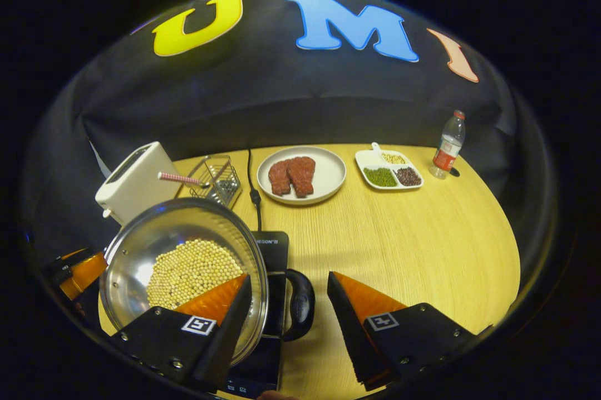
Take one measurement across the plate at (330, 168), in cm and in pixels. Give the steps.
Real span ~ 20.7 cm
Edges: (256, 175), (345, 175)
Span in the image = 345 - 256 = 89 px
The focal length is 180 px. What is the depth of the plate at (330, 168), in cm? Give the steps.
Depth = focal length * real span / span in the image = 180 * 20.7 / 89 = 41.9 cm
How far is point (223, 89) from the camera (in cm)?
35.6
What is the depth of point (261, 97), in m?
0.38
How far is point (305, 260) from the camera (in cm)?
28.0
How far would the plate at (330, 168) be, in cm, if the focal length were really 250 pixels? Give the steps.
Depth = focal length * real span / span in the image = 250 * 20.7 / 89 = 58.1 cm
